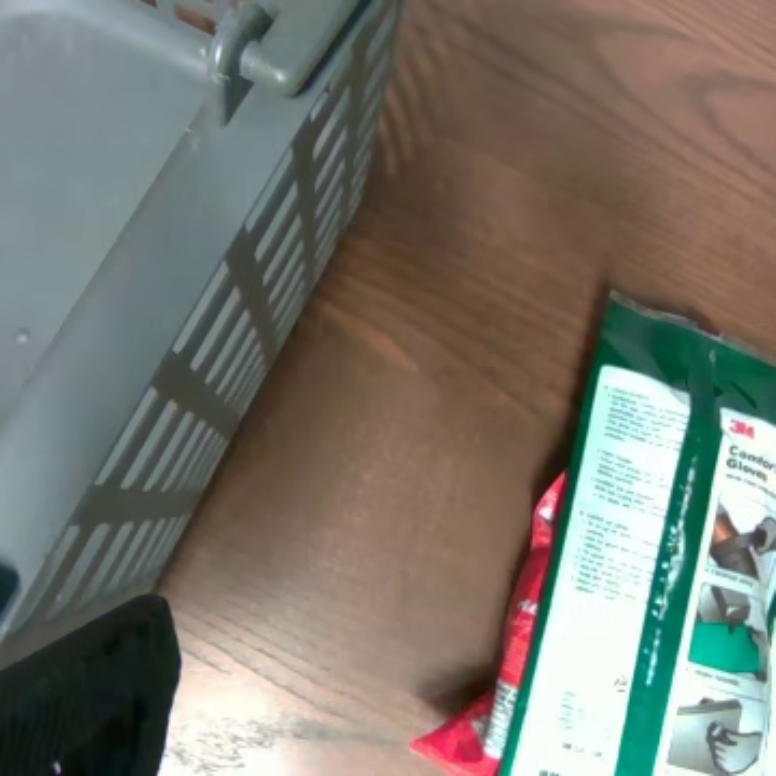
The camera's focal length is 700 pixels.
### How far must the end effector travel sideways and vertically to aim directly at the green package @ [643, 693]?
The offset is 7.7 cm right and 20.4 cm down.

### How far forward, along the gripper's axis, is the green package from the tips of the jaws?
16.4 cm forward.

